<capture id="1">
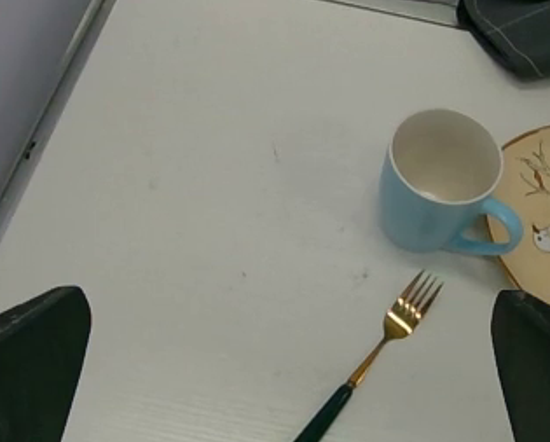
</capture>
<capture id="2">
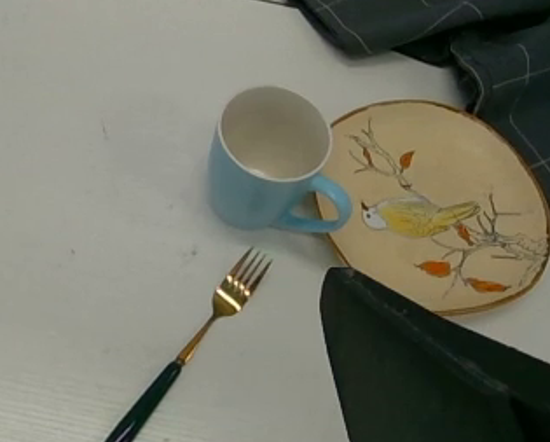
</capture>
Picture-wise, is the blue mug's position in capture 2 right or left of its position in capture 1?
left

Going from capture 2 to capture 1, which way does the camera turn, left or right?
left

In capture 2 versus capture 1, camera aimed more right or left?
right

